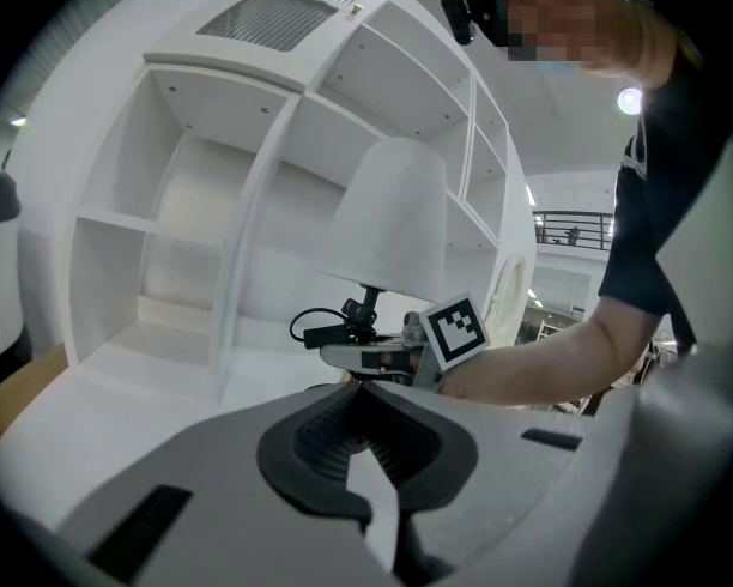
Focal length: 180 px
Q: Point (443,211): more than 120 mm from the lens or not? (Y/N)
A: Y
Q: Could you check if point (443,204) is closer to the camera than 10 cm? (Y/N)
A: N
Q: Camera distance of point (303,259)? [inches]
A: 19.1 in
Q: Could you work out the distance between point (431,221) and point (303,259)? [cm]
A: 39.1 cm
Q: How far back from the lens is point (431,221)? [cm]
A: 18.1 cm
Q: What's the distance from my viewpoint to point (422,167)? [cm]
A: 17.6 cm
